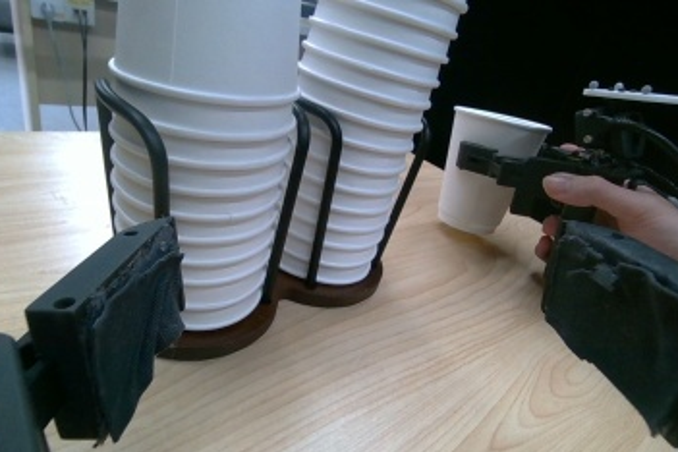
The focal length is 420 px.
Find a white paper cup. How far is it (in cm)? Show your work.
Pixel: (196, 45)
Edge pixels: (116, 48), (296, 48)
Span in the image = 296 - 116 = 180 px
Real span ~ 7.4 cm
Depth = focal length * real span / span in the image = 420 * 7.4 / 180 = 17.3 cm
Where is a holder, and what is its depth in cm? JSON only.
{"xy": [199, 344], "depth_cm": 22.3}
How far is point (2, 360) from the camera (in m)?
0.06
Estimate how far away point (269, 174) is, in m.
0.20
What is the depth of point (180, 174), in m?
0.18
